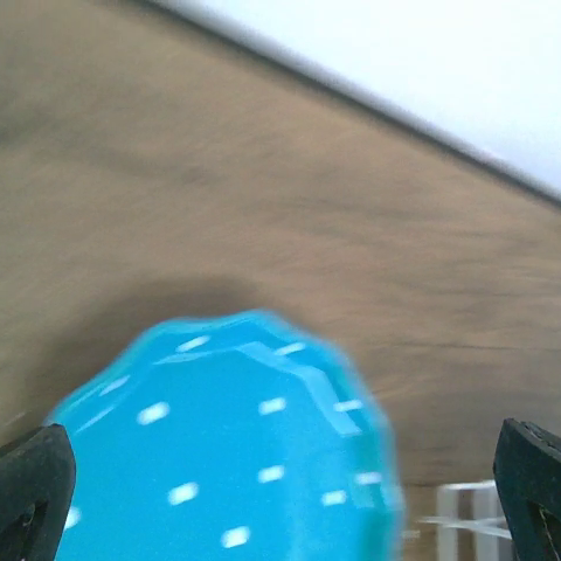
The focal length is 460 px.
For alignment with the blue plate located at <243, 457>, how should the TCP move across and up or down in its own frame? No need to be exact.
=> 2 cm left and 10 cm down.
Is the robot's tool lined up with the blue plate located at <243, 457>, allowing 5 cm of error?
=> No.
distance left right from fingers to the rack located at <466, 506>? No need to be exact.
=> 14 cm right.
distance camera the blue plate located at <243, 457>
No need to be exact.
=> 23 cm.
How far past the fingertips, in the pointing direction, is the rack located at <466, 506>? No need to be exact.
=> 16 cm.
